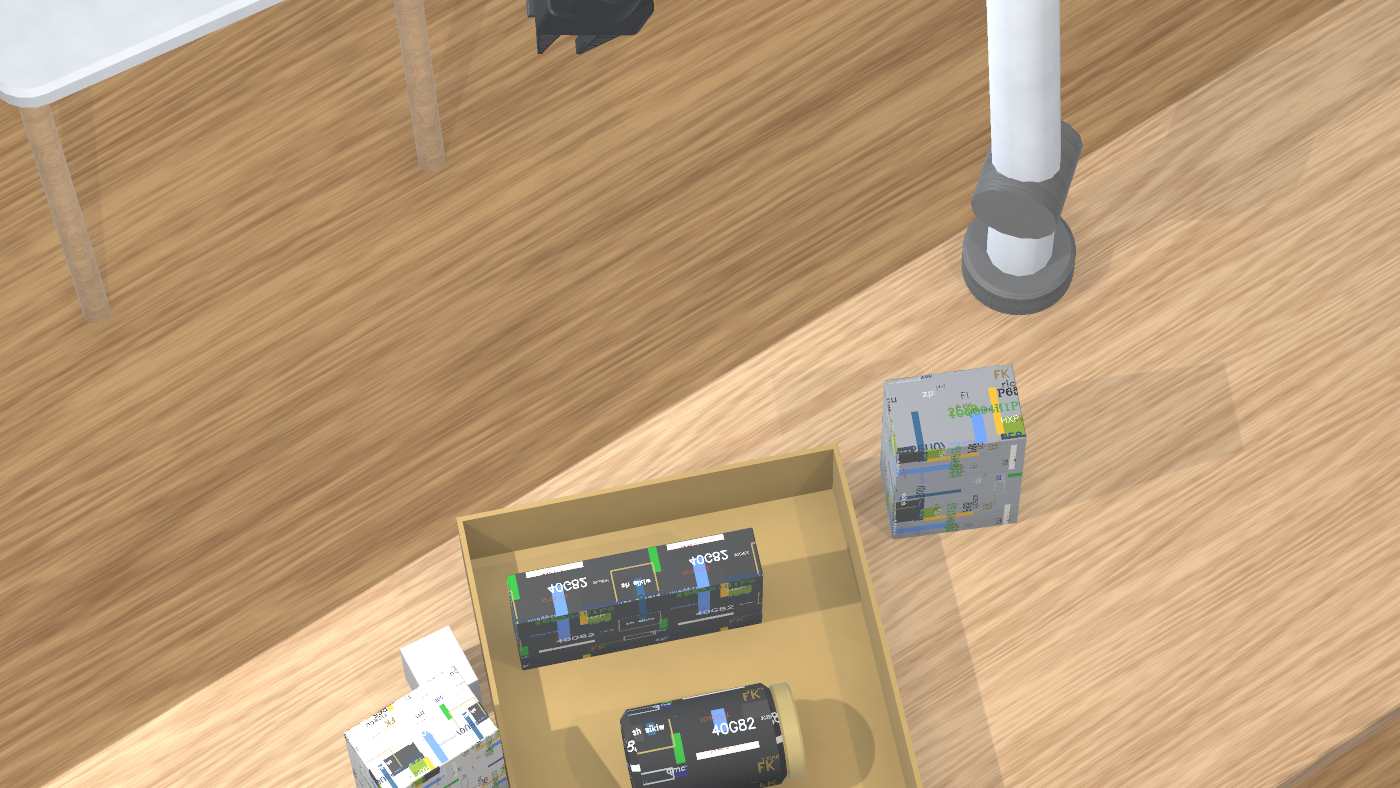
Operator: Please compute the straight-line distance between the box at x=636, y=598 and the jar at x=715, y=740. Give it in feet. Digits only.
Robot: 0.4
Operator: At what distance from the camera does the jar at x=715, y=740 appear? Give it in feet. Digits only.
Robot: 10.6
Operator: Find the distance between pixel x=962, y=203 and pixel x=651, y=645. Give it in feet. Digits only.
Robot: 4.0
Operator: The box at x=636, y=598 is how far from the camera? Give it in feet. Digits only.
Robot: 10.6
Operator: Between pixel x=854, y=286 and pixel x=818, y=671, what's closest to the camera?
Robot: pixel x=818, y=671
